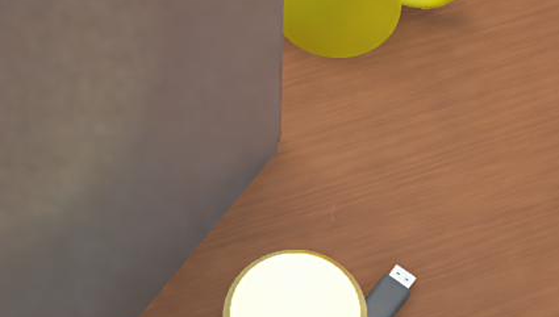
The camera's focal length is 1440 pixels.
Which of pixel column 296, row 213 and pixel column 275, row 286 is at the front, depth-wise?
Pixel column 275, row 286.
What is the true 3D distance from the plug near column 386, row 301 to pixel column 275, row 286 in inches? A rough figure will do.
5 inches.
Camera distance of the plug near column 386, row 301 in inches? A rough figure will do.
33 inches.
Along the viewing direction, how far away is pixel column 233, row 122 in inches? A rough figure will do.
32 inches.
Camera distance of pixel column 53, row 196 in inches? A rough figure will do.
25 inches.
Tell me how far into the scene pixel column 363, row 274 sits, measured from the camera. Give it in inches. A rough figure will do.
34 inches.
